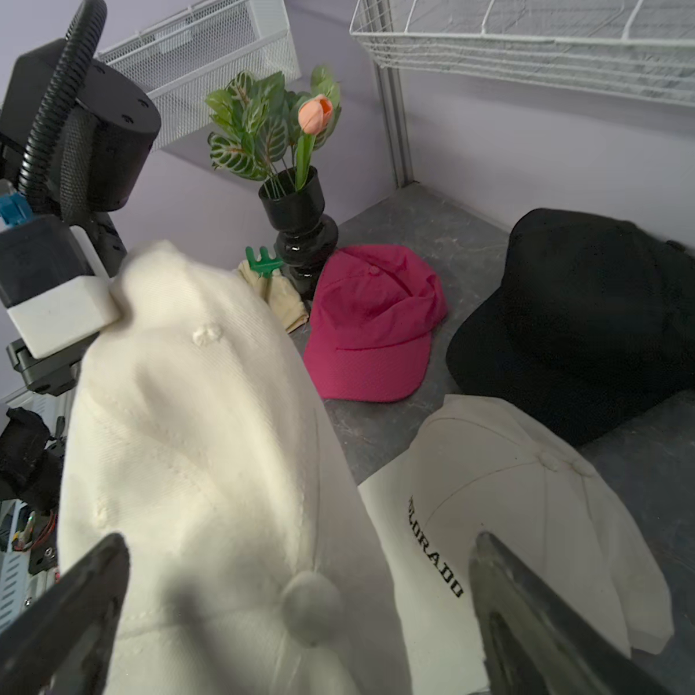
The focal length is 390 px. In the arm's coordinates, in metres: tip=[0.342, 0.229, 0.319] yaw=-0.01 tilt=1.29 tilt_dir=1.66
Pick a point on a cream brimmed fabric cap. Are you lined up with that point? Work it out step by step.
Cream brimmed fabric cap: at (216, 421)
Going straight down, the gripper lands at: (296, 560)
Error right in the picture ≈ -0.020 m
Error up in the picture ≈ 0.032 m
Picture right, in the arm's axes = (cos(yaw), sin(yaw)) = (cos(-0.01), sin(-0.01)) = (1.000, -0.010)
Picture up, in the arm's axes = (-sin(yaw), cos(yaw)) = (0.010, 1.000)
Move = error right * picture right + error up * picture up = -0.020 * (1.000, -0.010) + 0.032 * (0.010, 1.000) = (-0.020, 0.032) m
Goal = tip + move = (0.342, 0.229) + (-0.020, 0.032) = (0.322, 0.261) m
Length of the move = sqrt((-0.020)^2 + 0.032^2) = 0.038 m
Lined up (within 0.02 m)? 0.038 >= 0.02, so no
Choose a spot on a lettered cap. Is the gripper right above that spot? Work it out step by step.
Lettered cap: at (536, 500)
Going straight down, the gripper lands at: (296, 560)
Error right in the picture ≈ 0.103 m
Error up in the picture ≈ 0.086 m
Picture right, in the arm's axes = (cos(yaw), sin(yaw)) = (cos(-0.01), sin(-0.01)) = (1.000, -0.010)
Picture up, in the arm's axes = (-sin(yaw), cos(yaw)) = (0.010, 1.000)
Move = error right * picture right + error up * picture up = 0.103 * (1.000, -0.010) + 0.086 * (0.010, 1.000) = (0.104, 0.085) m
Goal = tip + move = (0.342, 0.229) + (0.104, 0.085) = (0.446, 0.314) m
Length of the move = sqrt(0.104^2 + 0.085^2) = 0.134 m
Lined up (within 0.02 m)? 0.134 >= 0.02, so no
